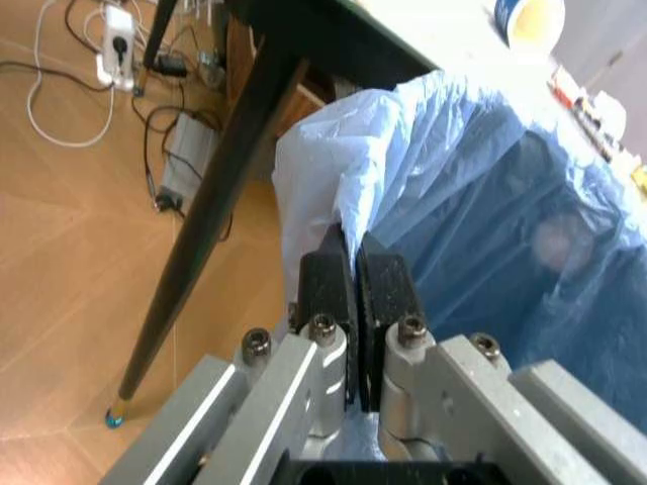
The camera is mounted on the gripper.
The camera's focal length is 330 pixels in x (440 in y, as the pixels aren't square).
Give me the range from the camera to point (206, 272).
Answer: 933 mm
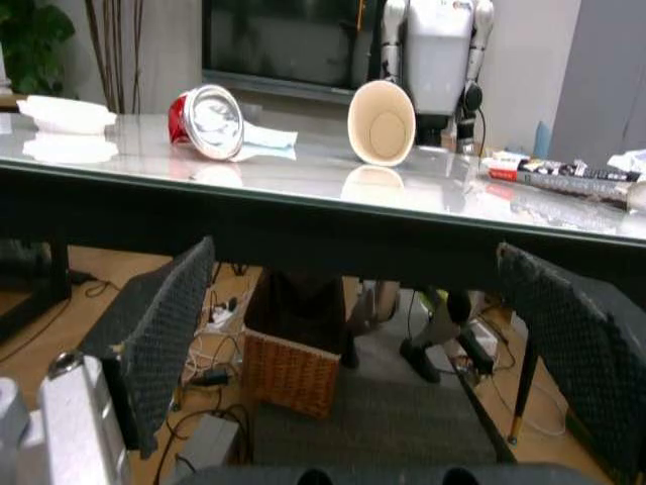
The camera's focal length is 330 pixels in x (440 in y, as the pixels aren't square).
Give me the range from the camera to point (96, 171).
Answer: 230 mm
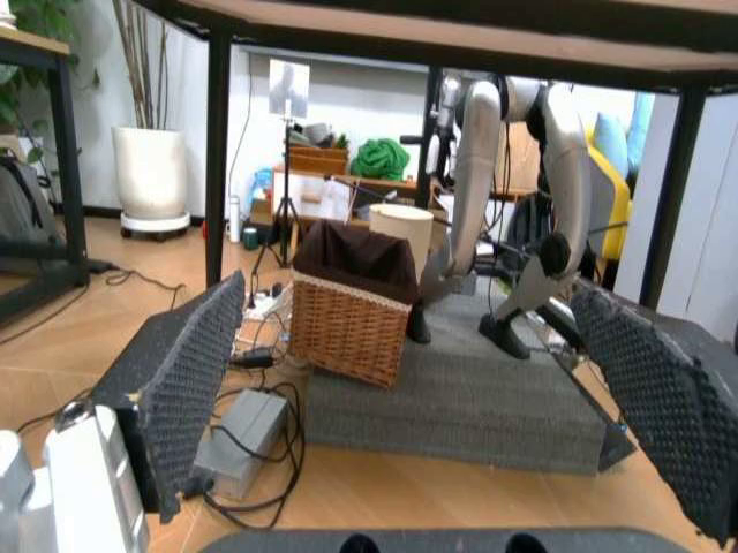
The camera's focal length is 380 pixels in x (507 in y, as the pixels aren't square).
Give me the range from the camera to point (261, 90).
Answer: 2447 mm
